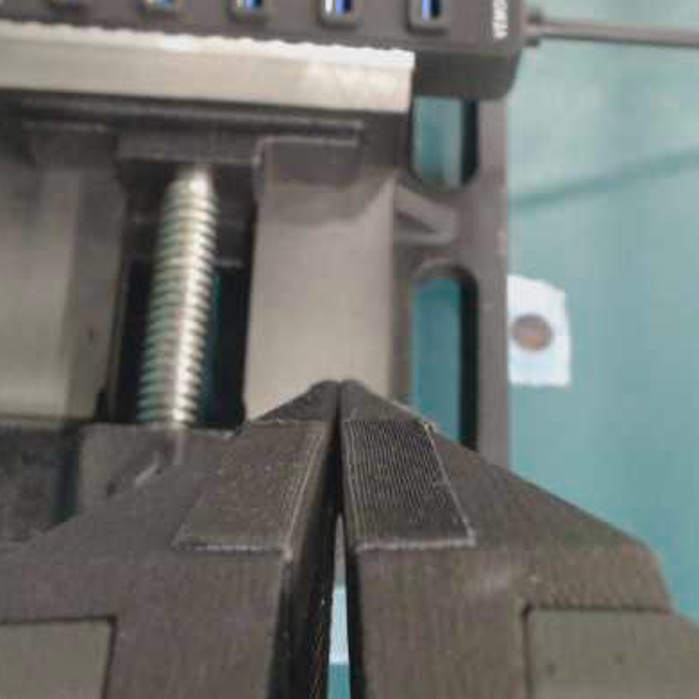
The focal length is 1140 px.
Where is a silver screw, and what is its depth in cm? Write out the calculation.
Location: (176, 311)
Opposite edges: (152, 293), (211, 298)
Span in the image = √((211 − 152)² + (298 − 293)²) = 59 px
Physical span ≈ 1.3 cm
Depth = focal length × physical span / span in the image = 1140 × 1.3 / 59 = 25.1 cm
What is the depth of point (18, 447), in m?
0.248
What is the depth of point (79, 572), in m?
0.089
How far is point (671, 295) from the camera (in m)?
0.301
